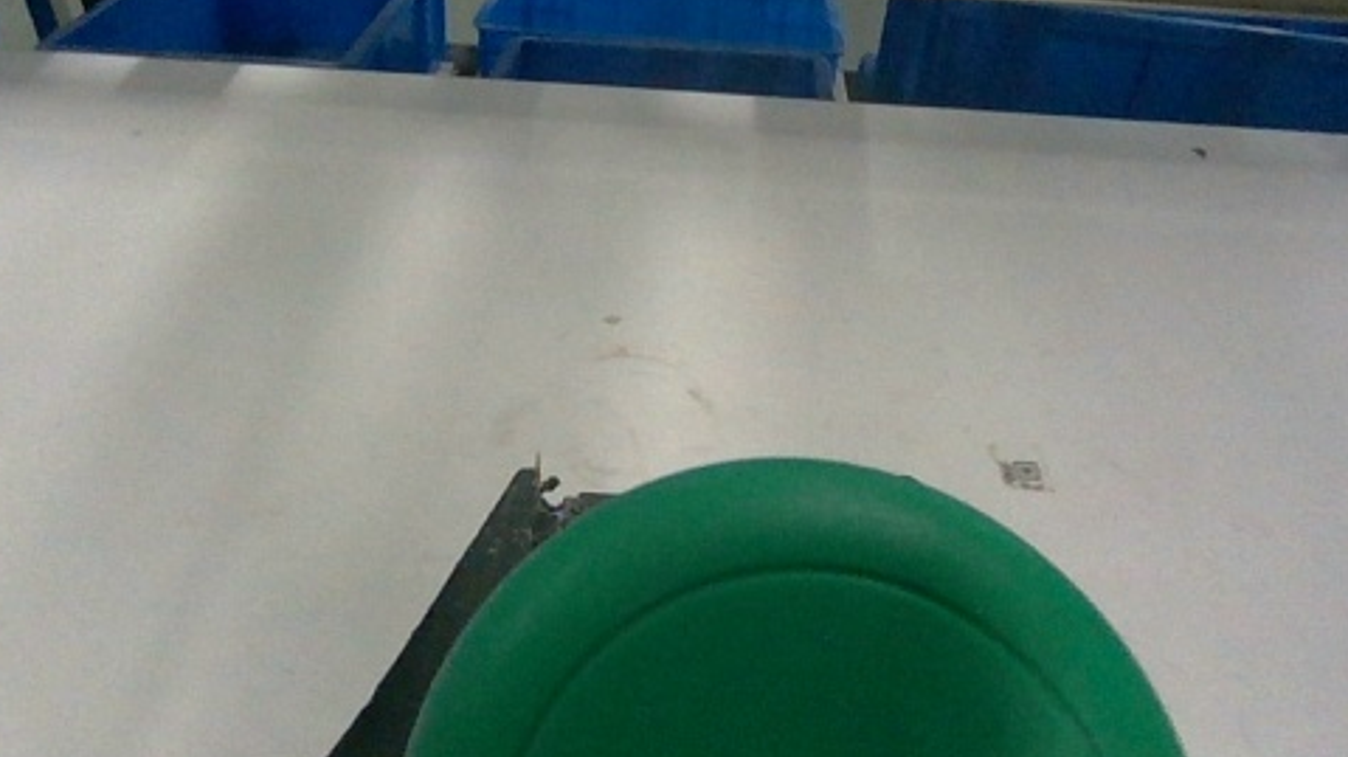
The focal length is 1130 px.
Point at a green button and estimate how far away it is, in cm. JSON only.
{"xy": [800, 696], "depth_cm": 6.8}
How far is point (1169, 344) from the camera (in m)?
0.44
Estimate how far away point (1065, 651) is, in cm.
6.9
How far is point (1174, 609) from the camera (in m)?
0.35
